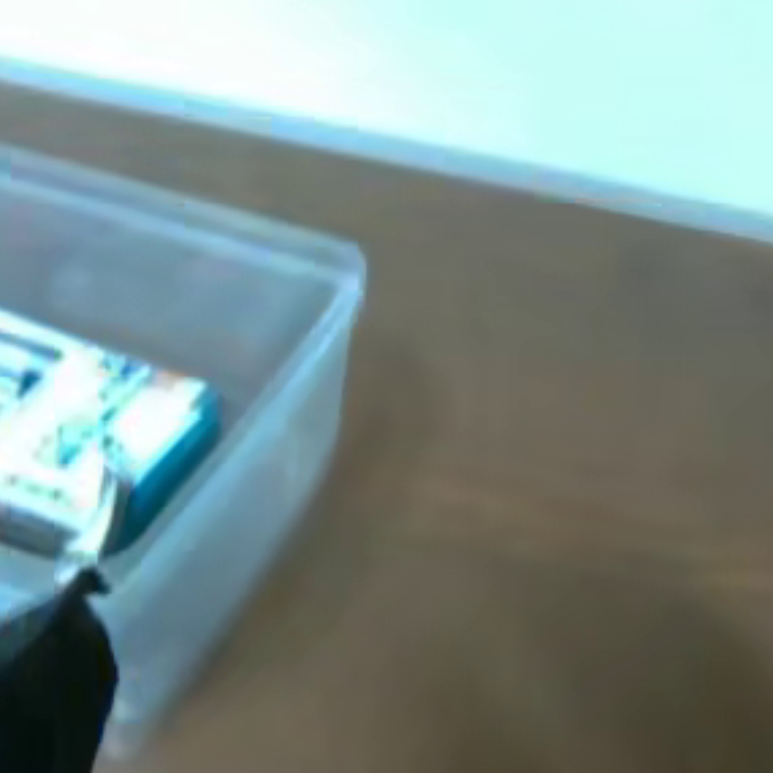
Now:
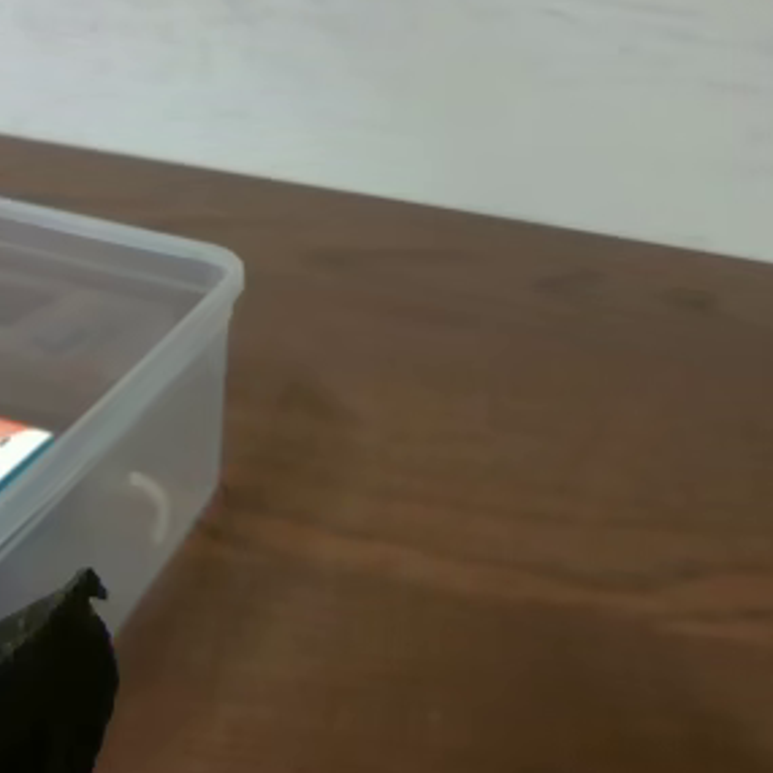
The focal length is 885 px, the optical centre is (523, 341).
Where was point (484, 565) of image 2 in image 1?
[551, 521]
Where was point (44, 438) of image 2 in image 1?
[200, 389]
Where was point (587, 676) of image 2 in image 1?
[629, 622]
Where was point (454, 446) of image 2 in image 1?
[532, 411]
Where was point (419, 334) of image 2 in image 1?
[505, 302]
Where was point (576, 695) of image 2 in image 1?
[619, 637]
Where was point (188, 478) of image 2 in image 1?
[314, 433]
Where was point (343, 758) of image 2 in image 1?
[433, 669]
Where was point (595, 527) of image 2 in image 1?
[647, 494]
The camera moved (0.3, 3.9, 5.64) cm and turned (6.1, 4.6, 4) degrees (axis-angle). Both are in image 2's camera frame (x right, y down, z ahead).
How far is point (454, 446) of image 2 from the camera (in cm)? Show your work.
In image 1: (532, 411)
Lens distortion: small
Without the rotation = (532, 411) rotated by (-6.1, -4.6, -4) degrees = (469, 509)
Parallax in y = 509 − 446 = 63 px
Pixels from centre = 509 − 341 = 168 px
Depth = (focal length × move down − pixels from centre × move ahead) / parallax = (885 × 3.9 − 168 × 5.64) / 63 = (3451.5 − 947.52) / 63 = 2503.98 / 63 = 39.7 cm
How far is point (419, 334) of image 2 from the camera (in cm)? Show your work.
In image 1: (505, 302)
Lens distortion: small
Without the rotation = (505, 302) rotated by (-6.1, -4.6, -4) degrees = (434, 400)
Parallax in y = 400 − 334 = 66 px
Pixels from centre = 400 − 341 = 59 px
Depth = (focal length × move down − pixels from centre × move ahead) / parallax = (885 × 3.9 − 59 × 5.64) / 66 = (3451.5 − 332.76) / 66 = 3118.74 / 66 = 47.3 cm
